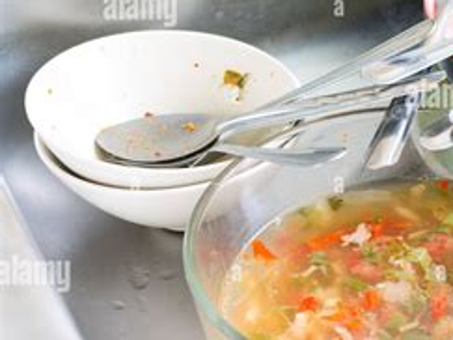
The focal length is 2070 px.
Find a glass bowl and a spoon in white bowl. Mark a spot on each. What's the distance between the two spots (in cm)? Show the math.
Glass bowl: pixel (304, 185), depth ≈ 99.3 cm
Spoon in white bowl: pixel (211, 127), depth ≈ 104.2 cm
Difference across the image ≈ 5.7 cm
Depth difference = 104.2 − 99.3 = 4.9 cm
Distance = √(difference across the image² + depth difference²) = √(5.7² + 4.9²) = 7.5 cm
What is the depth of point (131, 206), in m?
0.99
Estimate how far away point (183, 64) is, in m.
1.08
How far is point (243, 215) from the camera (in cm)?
96.8
